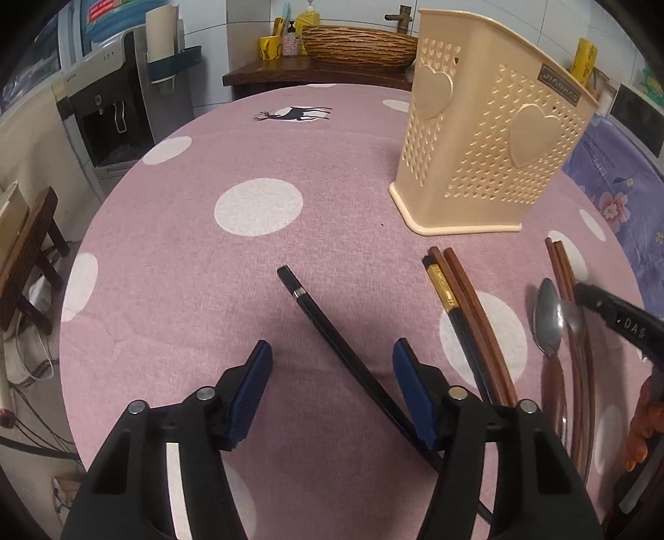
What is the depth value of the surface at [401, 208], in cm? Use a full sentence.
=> The camera is separated from the surface at [401, 208] by 18.8 centimeters.
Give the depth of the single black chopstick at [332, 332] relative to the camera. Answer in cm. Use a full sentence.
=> In camera coordinates, the single black chopstick at [332, 332] has a depth of 13.3 centimeters.
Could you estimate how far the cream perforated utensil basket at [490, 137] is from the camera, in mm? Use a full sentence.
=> The cream perforated utensil basket at [490, 137] lies at roughly 109 millimeters from the camera.
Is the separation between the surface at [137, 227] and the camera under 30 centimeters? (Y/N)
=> Y
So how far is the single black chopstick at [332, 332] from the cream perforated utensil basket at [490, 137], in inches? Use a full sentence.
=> The segment joining the single black chopstick at [332, 332] and the cream perforated utensil basket at [490, 137] has a length of 5.7 inches.
